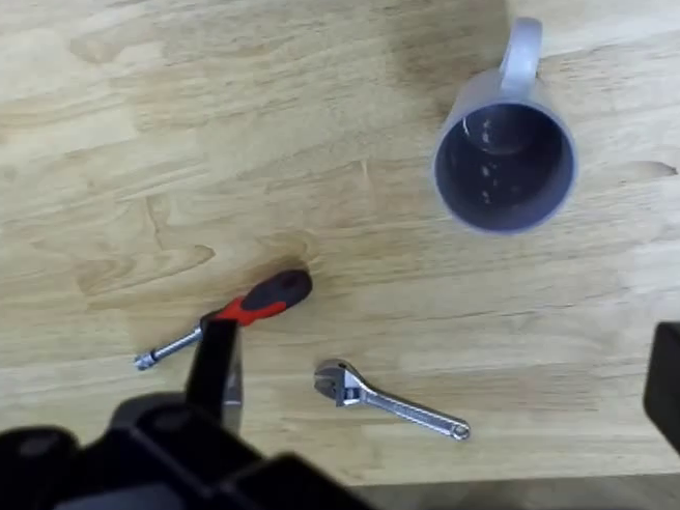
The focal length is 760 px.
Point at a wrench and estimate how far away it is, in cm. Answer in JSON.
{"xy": [337, 379], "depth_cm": 68.0}
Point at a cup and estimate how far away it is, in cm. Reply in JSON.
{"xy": [503, 162], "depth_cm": 54.8}
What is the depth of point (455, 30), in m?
0.542
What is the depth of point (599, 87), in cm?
53.8
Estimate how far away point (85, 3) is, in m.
0.595
